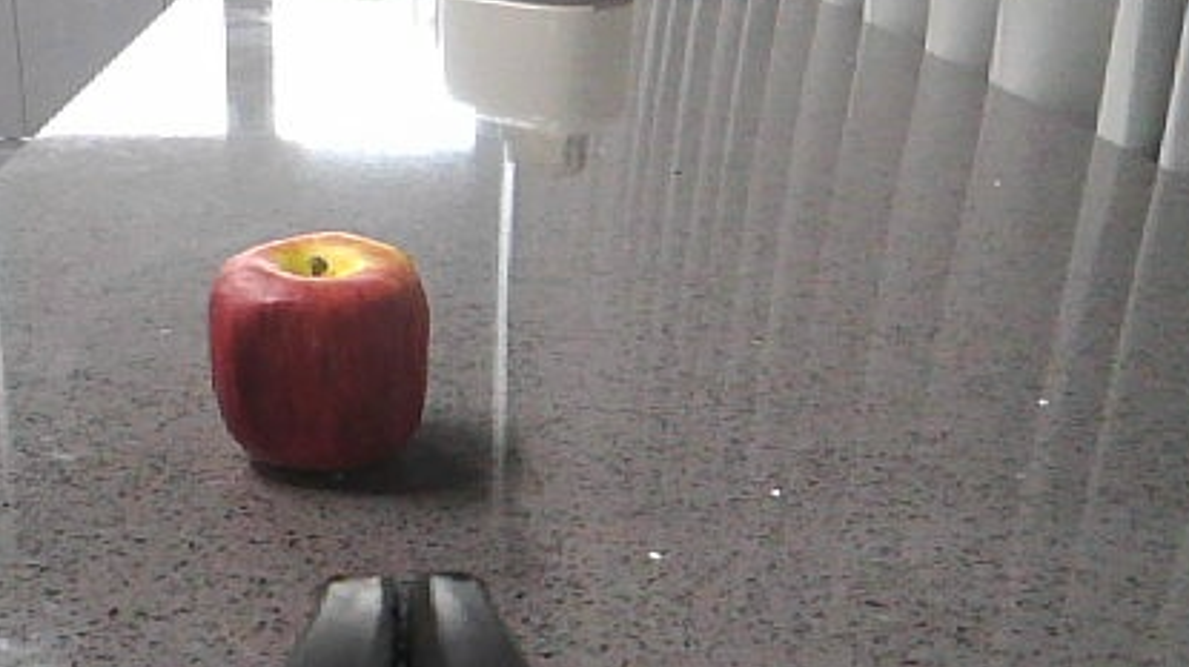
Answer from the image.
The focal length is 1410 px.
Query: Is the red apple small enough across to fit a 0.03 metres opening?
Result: no
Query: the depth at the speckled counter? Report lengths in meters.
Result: 0.396 metres
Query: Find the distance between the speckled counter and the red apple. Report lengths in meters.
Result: 0.163 metres
